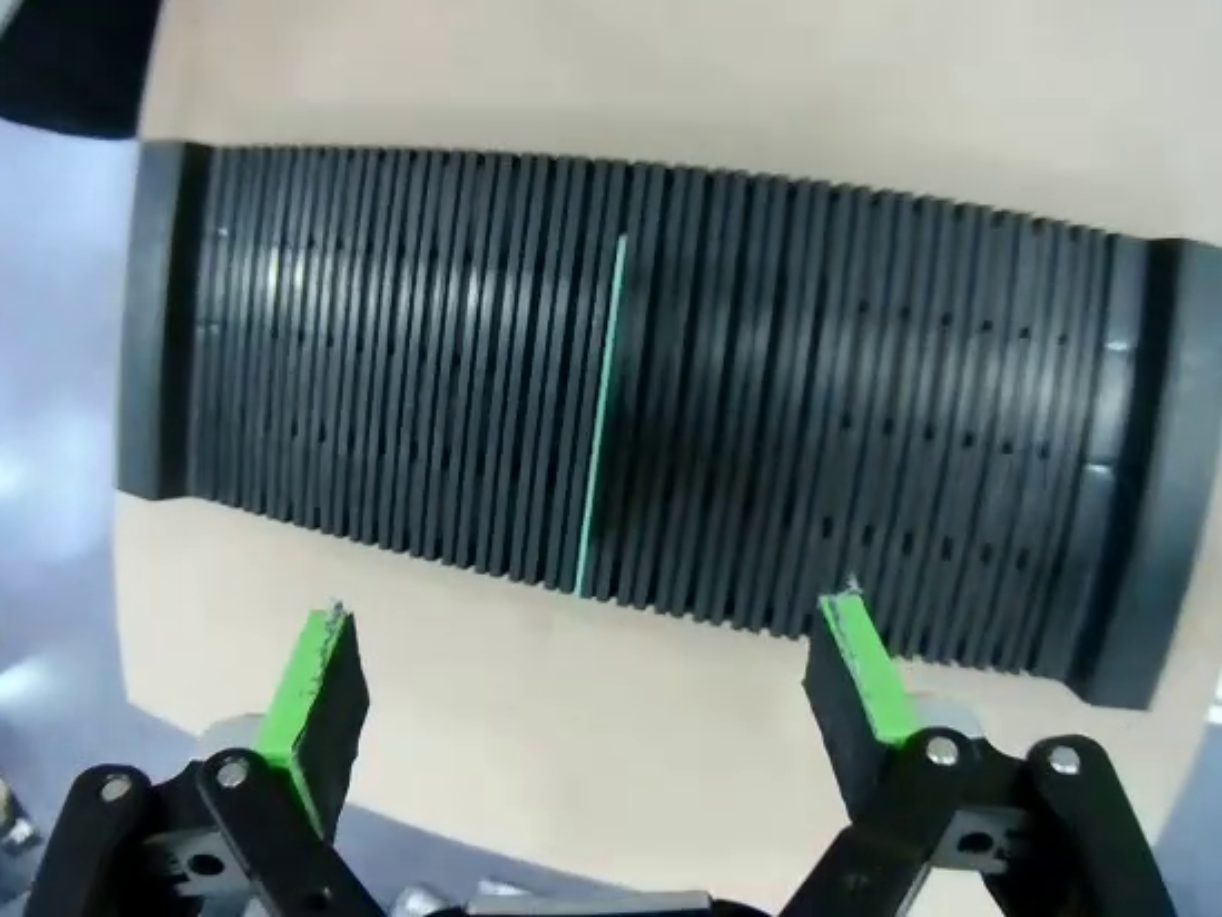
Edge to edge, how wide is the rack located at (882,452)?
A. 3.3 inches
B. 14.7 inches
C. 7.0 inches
C
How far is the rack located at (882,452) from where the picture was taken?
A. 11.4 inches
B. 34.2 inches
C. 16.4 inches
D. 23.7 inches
A
